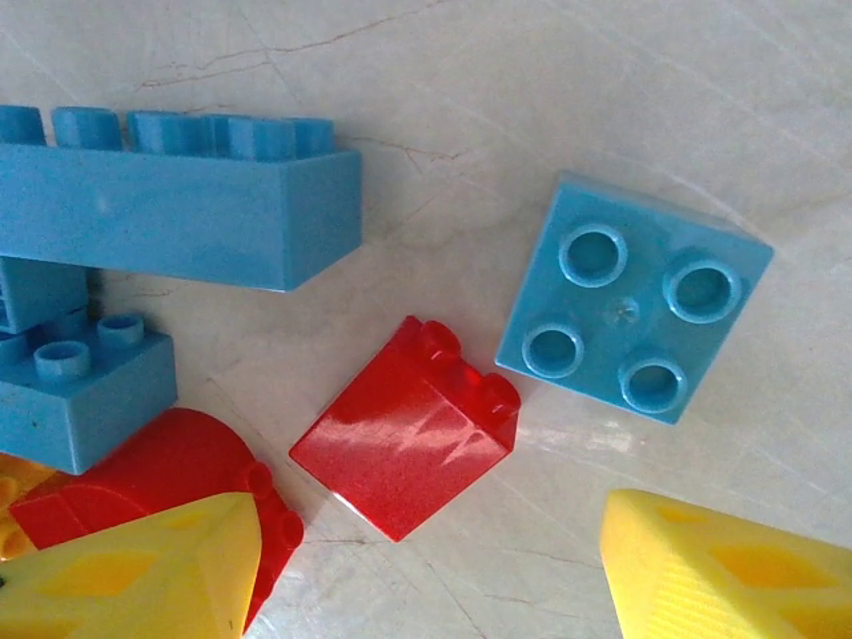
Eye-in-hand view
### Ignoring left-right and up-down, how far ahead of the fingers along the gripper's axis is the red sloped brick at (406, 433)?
about 0.015 meters

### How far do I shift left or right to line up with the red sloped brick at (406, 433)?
left by 0.004 meters

